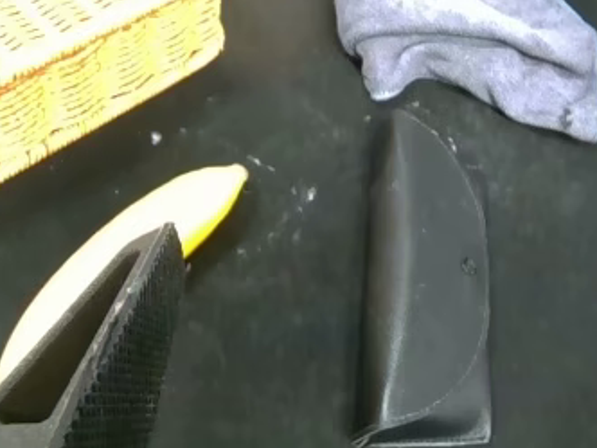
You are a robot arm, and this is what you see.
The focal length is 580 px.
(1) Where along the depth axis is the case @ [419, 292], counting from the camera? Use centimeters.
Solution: The depth is 27.3 centimeters.
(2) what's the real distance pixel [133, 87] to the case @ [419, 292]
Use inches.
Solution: That's roughly 7.5 inches.
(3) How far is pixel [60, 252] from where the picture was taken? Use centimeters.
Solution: The camera is 29.5 centimeters from pixel [60, 252].
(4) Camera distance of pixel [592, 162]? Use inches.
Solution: Looks like 14.7 inches.
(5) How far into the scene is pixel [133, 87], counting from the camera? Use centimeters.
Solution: I'd estimate 33.0 centimeters.
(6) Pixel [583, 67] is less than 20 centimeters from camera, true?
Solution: no
